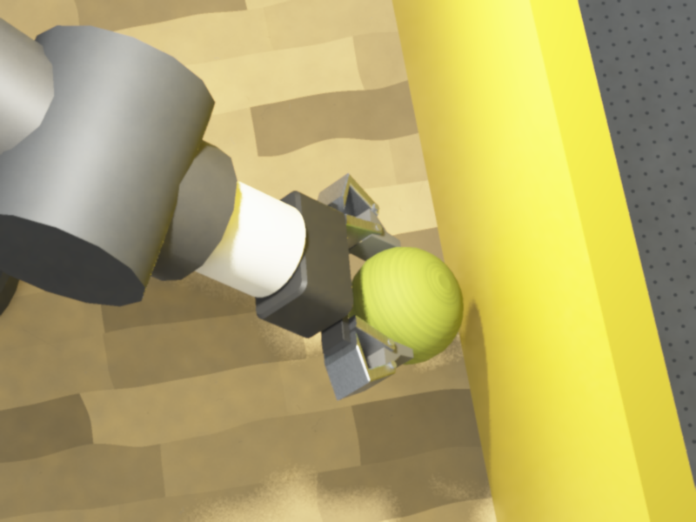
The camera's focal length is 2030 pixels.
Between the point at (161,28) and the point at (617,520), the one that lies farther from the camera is the point at (161,28).
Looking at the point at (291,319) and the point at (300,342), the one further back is the point at (300,342).
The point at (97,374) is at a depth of 1393 mm.
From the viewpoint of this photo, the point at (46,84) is 1043 mm away.
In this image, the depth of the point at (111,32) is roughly 1052 mm.
